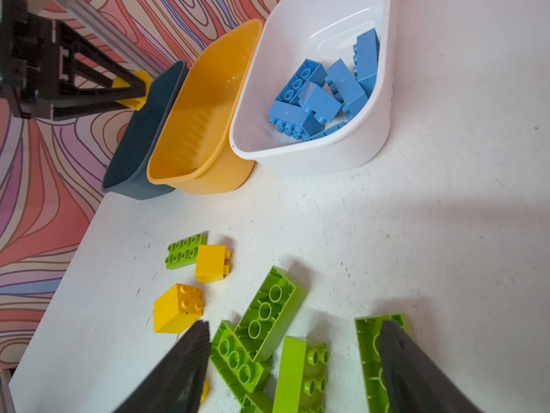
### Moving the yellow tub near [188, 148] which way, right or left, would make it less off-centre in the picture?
right

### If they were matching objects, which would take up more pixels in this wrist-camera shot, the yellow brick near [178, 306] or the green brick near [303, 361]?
the green brick

